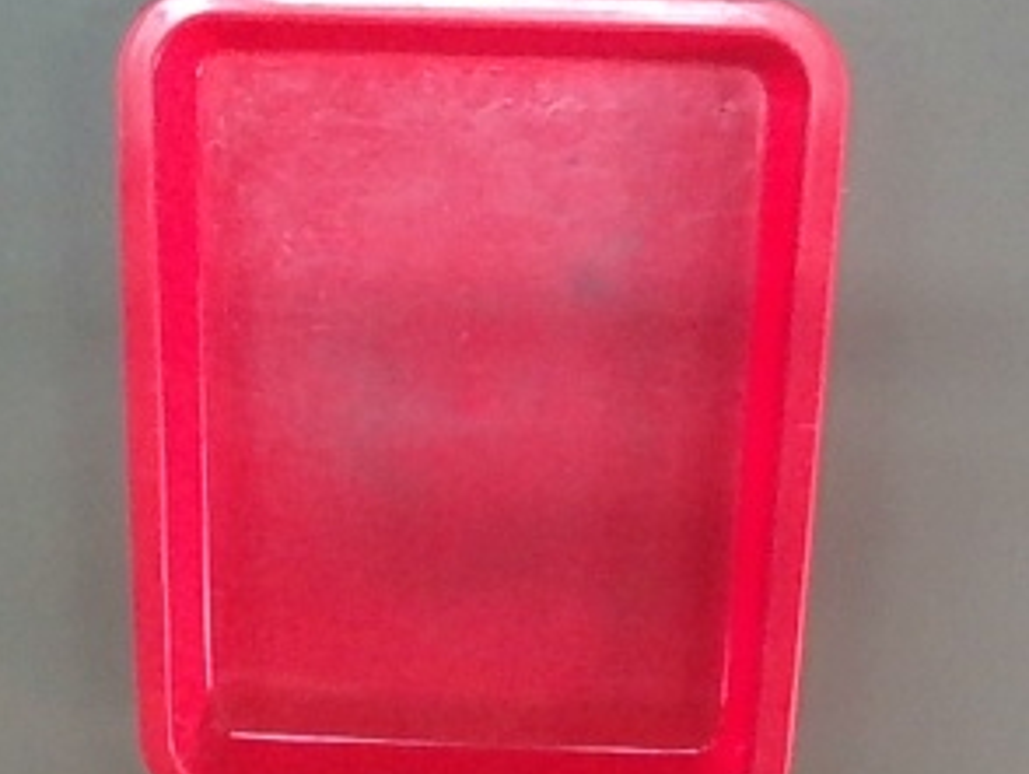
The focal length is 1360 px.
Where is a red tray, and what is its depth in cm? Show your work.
Position in the image: (481, 253)
Opposite edges: (129, 400), (818, 418)
Size in the image = √((818 − 129)² + (418 − 400)²) = 689 px
Actual size ≈ 26.3 cm
Depth = focal length × actual size ÷ size in the image = 1360 × 26.3 ÷ 689 = 51.9 cm
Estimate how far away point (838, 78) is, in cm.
48.3
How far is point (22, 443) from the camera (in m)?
0.554
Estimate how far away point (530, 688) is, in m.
0.571
